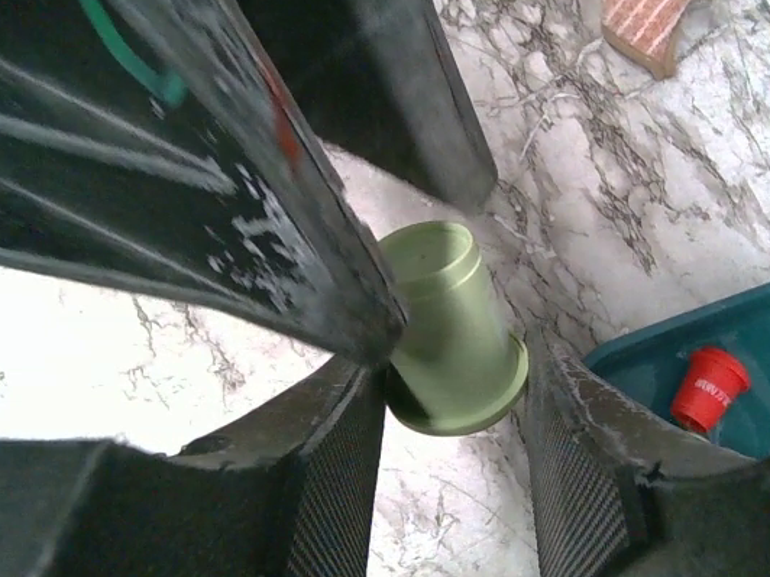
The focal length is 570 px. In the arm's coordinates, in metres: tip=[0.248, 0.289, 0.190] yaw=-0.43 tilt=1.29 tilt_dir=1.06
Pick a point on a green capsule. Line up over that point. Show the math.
Green capsule: at (447, 323)
Where the gripper would land: (443, 342)
Error right in the picture ~ -0.006 m
Error up in the picture ~ -0.006 m (as if seen from straight overhead; perspective puts the point's pixel above the landing spot)
Picture right, in the arm's axes = (cos(yaw), sin(yaw)) = (cos(-0.43), sin(-0.43)) = (0.909, -0.417)
Picture up, in the arm's axes = (-sin(yaw), cos(yaw)) = (0.417, 0.909)
Move = error right * picture right + error up * picture up = -0.006 * (0.909, -0.417) + (-0.006) * (0.417, 0.909) = (-0.008, -0.003) m
Goal = tip + move = (0.248, 0.289) + (-0.008, -0.003) = (0.240, 0.286) m
Distance to move = sqrt((-0.008)**2 + (-0.003)**2) = 0.009 m
Lined up already (within 0.02 m)? 0.009 < 0.02, so yes
